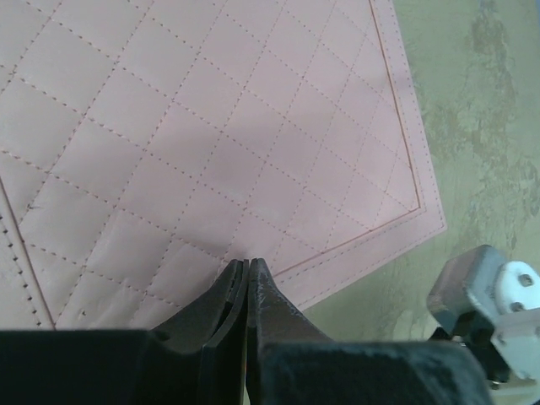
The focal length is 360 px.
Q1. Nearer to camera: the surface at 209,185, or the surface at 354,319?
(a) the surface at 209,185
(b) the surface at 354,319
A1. (a) the surface at 209,185

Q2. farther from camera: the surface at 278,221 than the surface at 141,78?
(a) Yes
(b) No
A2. (a) Yes

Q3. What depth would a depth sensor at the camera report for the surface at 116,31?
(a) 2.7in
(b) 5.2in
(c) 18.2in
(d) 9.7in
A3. (b) 5.2in

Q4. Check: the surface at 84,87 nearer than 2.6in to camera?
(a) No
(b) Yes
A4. (a) No

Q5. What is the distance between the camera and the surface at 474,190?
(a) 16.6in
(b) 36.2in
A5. (a) 16.6in

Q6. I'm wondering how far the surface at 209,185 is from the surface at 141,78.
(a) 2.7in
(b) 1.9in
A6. (b) 1.9in

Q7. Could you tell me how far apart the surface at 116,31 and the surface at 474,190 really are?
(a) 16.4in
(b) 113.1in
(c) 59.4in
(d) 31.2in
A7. (a) 16.4in

